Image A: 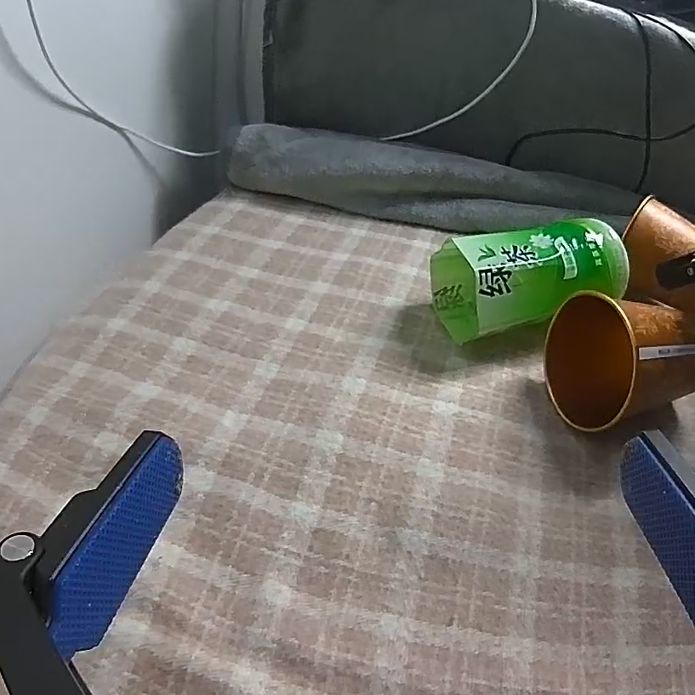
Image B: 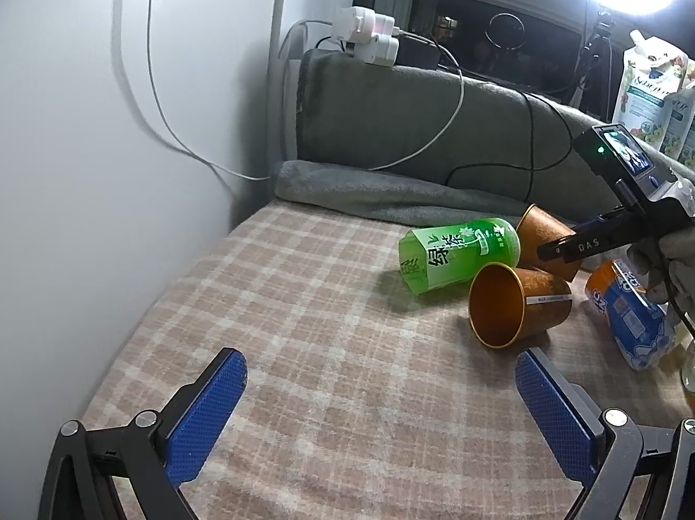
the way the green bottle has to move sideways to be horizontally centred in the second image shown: left.
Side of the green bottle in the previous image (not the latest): right.
